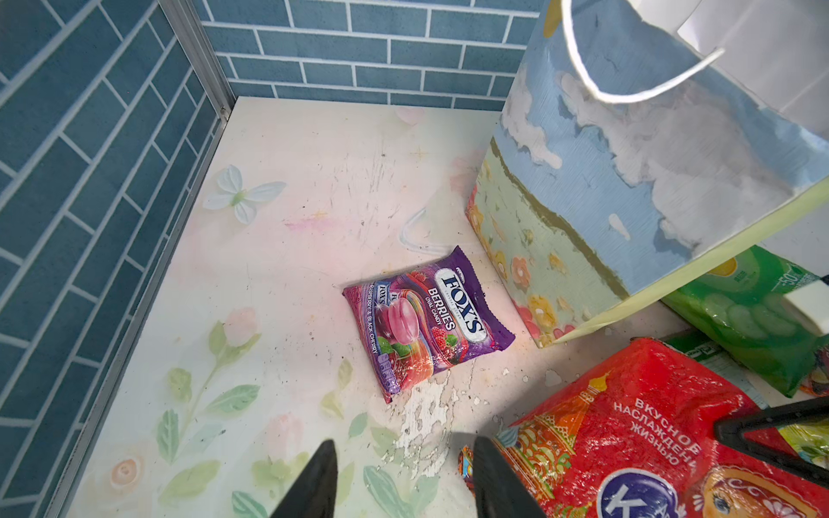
Prompt: Is the gripper to the left of the purple candy packet at (427, 322) in the image?
Response: Yes

Prompt: how far is the green packet at (729, 303) off the gripper centerline, left or right? Use m. Roughly is fine.
Response: About 0.36 m to the right.

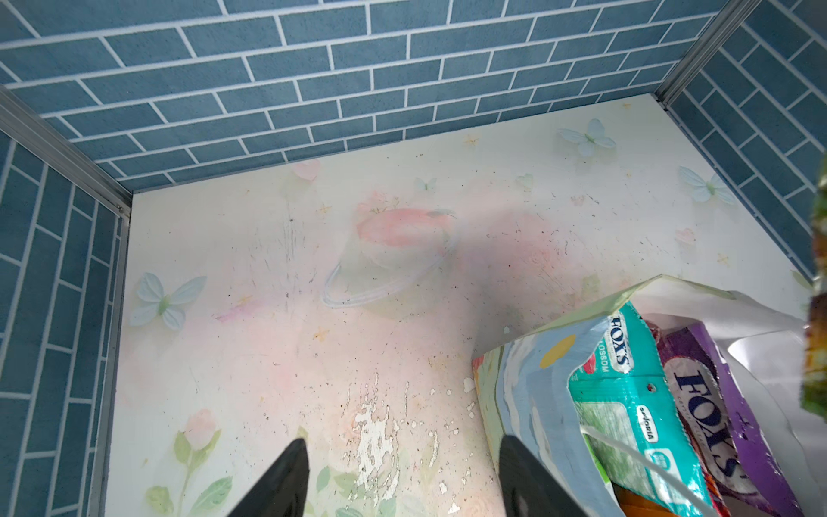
Prompt: Is the gripper to the left of the purple packet at (713, 408) in the image?
Response: Yes

Prompt: how far is the teal packet at (624, 403) off the gripper centerline, left or right? Use m. Roughly is fine.
Response: About 0.16 m to the right.

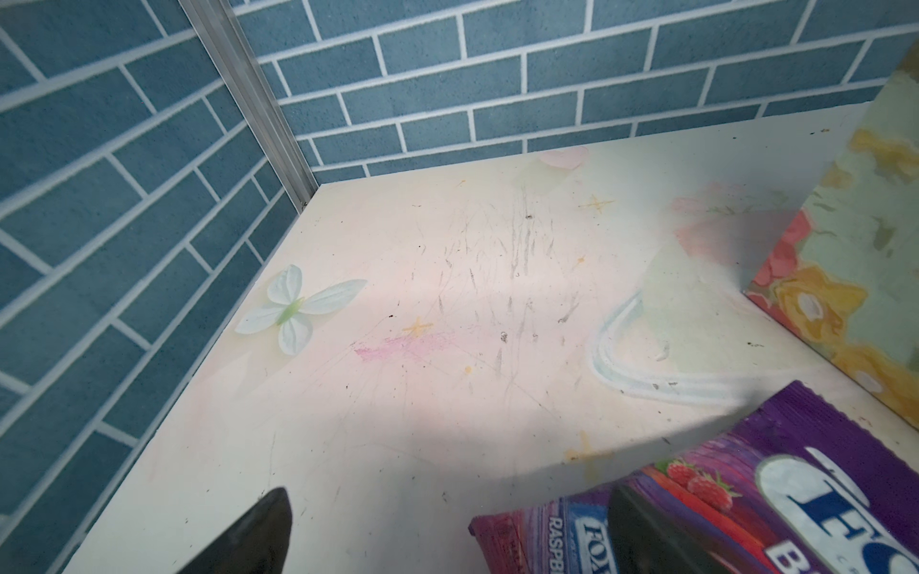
Prompt: Is the gripper to the left of the purple candy packet in the image?
Response: Yes

